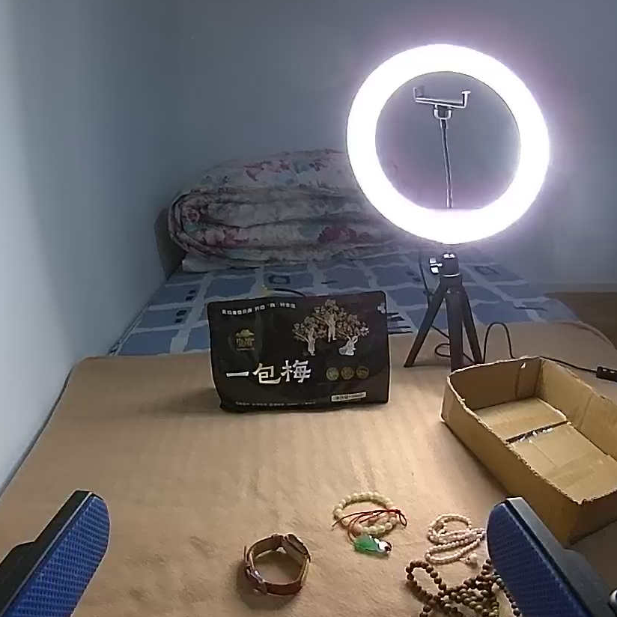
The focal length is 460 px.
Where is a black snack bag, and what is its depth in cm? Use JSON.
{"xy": [299, 364], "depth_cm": 61.6}
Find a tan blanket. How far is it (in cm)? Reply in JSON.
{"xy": [157, 465], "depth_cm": 53.5}
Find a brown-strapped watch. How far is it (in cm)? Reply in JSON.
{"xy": [277, 564], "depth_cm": 39.6}
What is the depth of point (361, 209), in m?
1.305
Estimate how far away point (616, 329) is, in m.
1.569
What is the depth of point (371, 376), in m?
0.612
